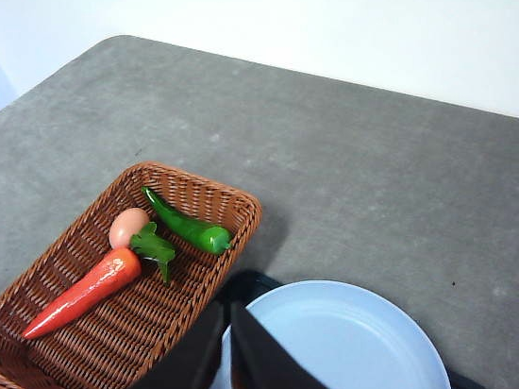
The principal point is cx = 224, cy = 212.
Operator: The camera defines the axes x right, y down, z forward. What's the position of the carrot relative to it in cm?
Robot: (-14.5, 8.3, 44.8)
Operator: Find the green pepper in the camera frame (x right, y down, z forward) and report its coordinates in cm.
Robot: (-4.6, 1.6, 48.3)
